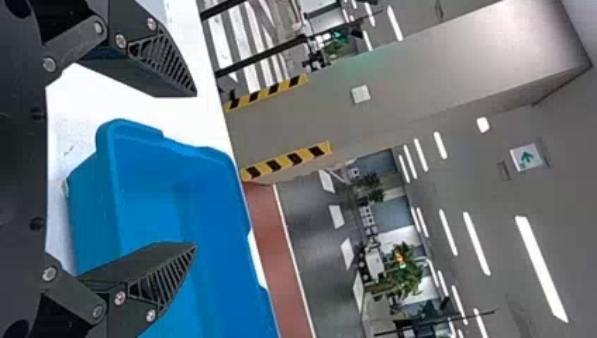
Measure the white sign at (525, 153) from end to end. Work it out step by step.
Actual size ≈ 23.1 cm
Endpoints: (523, 145), (530, 168)
Size in pixels = √((530 - 523)² + (168 - 145)²) = 24 px
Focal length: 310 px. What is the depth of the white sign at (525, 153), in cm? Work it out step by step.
Depth = focal length · actual size / size in pixels = 310 · 23.1 / 24 = 298.4 cm
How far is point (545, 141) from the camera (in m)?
2.858
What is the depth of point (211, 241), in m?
0.443
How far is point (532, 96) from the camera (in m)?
2.534
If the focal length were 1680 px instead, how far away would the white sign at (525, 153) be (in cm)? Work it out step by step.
Depth = focal length · actual size / size in pixels = 1680 · 23.1 / 24 = 1617.0 cm
